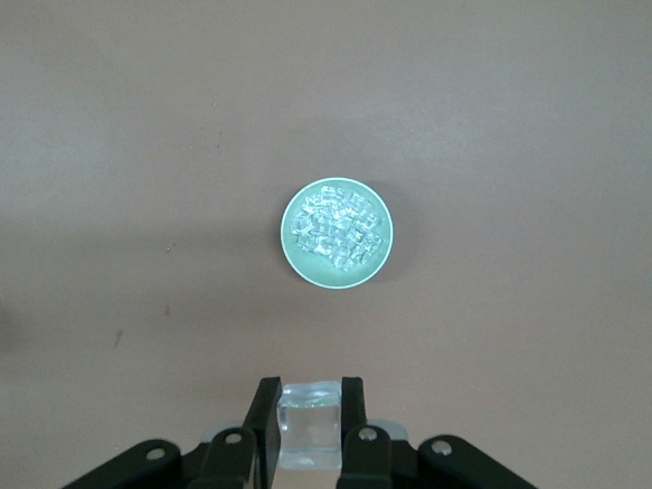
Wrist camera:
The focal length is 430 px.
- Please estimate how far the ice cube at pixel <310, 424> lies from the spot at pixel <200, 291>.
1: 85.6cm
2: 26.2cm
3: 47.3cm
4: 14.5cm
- 3
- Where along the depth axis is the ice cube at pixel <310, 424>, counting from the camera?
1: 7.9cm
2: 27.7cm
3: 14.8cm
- 3
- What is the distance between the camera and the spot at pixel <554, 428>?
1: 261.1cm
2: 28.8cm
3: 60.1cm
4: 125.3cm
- 3
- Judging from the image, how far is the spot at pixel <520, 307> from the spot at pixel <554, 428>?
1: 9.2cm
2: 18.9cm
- 2
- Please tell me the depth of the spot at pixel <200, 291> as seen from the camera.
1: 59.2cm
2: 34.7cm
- 1
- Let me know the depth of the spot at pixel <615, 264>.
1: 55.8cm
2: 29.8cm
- 1
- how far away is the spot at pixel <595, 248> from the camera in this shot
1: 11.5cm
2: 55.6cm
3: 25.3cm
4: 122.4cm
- 2
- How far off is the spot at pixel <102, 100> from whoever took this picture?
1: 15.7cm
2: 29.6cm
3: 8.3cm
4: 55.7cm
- 4
